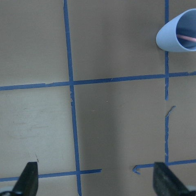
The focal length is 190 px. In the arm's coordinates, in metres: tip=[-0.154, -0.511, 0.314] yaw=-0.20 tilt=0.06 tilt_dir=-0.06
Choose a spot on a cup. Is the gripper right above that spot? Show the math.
Cup: pixel (184, 30)
Spot straight below the gripper: (78, 108)
Gap right in the image ≈ 0.246 m
Gap up in the image ≈ 0.177 m
Image right, in the arm's axes = (cos(yaw), sin(yaw)) = (cos(-0.20), sin(-0.20)) = (0.980, -0.199)
Image up, in the arm's axes = (-sin(yaw), cos(yaw)) = (0.199, 0.980)
Move = gap right × image right + gap up × image up = 0.246 × (0.980, -0.199) + 0.177 × (0.199, 0.980) = (0.276, 0.125) m
Target = tip + move = (-0.154, -0.511) + (0.276, 0.125) = (0.122, -0.386) m
Distance to move = √(0.276² + 0.125²) = 0.303 m
Lined up (within 0.02 m)? 0.303 ≥ 0.02, so no
